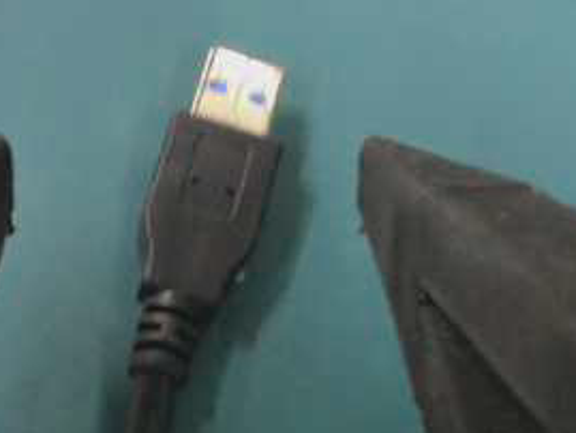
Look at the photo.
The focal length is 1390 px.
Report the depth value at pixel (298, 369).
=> approximately 0.192 m
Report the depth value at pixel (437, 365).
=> approximately 0.134 m
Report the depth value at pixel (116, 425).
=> approximately 0.185 m
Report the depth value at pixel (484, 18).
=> approximately 0.227 m
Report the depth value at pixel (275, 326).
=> approximately 0.195 m
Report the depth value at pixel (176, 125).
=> approximately 0.202 m
